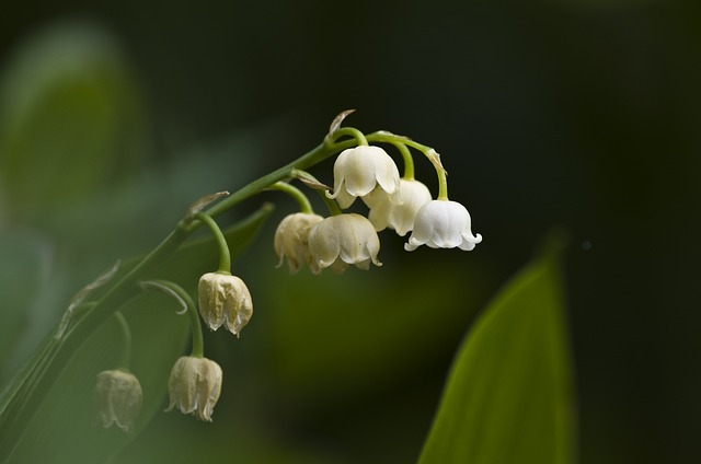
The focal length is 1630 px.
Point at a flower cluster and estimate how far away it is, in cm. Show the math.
Position in the image: (298, 250)
Edge pixels: (98, 401), (436, 154)
Size in pixels = √((436 - 98)² + (401 - 154)²) = 419 px
True size ≈ 4.9 cm
Depth = focal length × true size / size in pixels = 1630 × 4.9 / 419 = 19.1 cm
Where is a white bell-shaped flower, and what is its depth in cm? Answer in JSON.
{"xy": [443, 227], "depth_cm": 19.2}
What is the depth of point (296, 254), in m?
0.197
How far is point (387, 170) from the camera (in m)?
0.187
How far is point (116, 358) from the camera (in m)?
0.194
